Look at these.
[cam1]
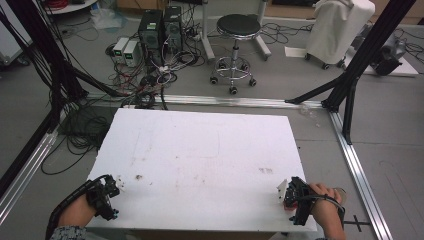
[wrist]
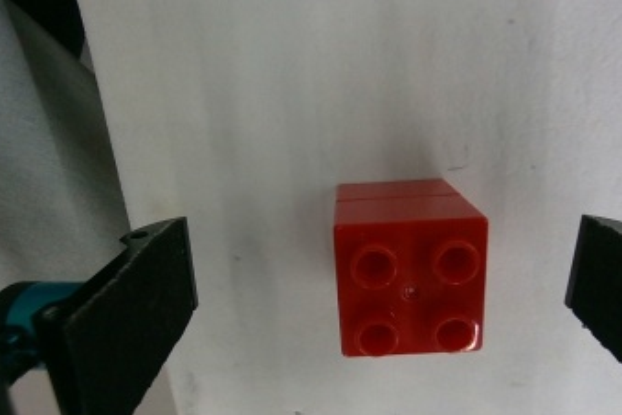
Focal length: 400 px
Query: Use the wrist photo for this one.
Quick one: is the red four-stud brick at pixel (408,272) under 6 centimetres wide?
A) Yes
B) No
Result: A) Yes
